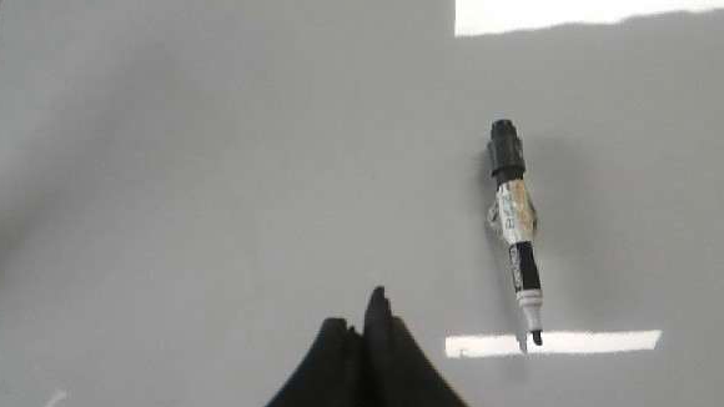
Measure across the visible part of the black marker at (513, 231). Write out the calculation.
True span ≈ 12.0 cm
Endpoints: (500, 120), (524, 316)
Span in pixels = √((524 - 500)² + (316 - 120)²) = 197 px
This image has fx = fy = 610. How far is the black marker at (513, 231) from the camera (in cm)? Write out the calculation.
Distance = focal length · true span / span in pixels = 610 · 12.0 / 197 = 37.2 cm
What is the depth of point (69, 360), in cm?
38.1
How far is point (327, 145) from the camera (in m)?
0.410
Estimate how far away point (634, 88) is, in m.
0.406
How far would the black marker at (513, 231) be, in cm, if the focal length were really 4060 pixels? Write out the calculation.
Distance = focal length · true span / span in pixels = 4060 · 12.0 / 197 = 247.3 cm
